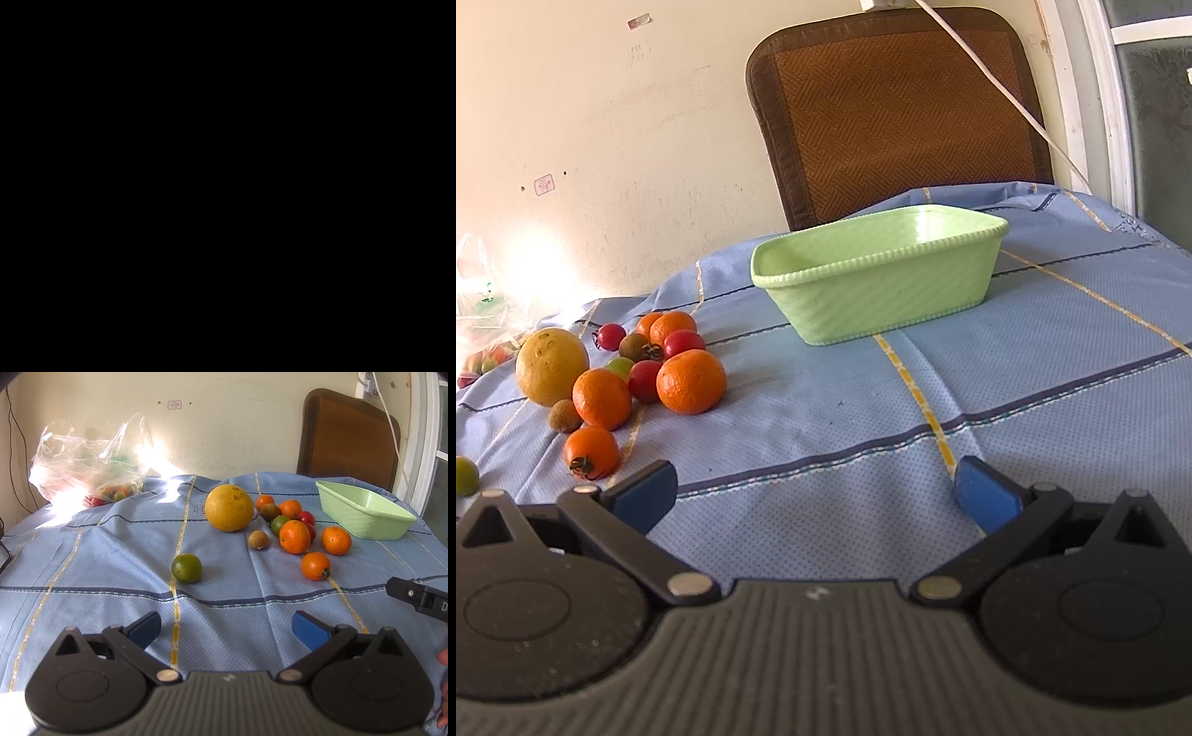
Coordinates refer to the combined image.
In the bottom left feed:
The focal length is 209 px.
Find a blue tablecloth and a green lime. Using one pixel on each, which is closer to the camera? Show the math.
Blue tablecloth: pixel (112, 545), depth ~ 21.3 cm
Green lime: pixel (187, 567), depth ~ 17.9 cm
Compare the depths: 17.9 < 21.3
Closer: green lime
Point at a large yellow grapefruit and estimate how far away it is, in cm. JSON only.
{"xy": [229, 508], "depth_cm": 24.1}
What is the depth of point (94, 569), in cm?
19.8
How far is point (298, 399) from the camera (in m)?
0.38
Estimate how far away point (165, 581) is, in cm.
17.9
